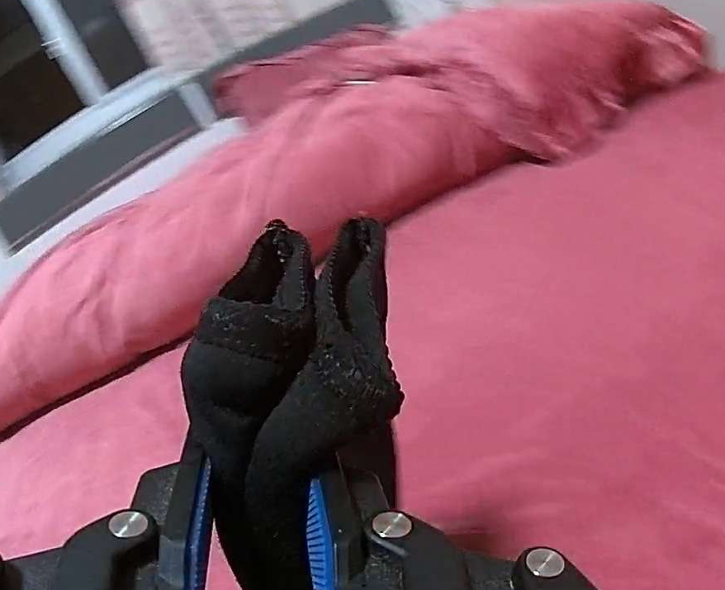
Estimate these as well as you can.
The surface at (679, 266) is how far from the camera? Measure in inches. 18.2
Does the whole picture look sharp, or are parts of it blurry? Parts of it are blurry, especially the background.
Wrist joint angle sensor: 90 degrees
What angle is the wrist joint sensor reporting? The wrist joint sensor is reporting 90 degrees.
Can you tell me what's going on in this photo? A gripper with blue pads is holding a piece of black fabric with stitched edges over a bed with pink bedding.
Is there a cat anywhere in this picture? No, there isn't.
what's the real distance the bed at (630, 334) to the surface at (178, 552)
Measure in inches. 18.1
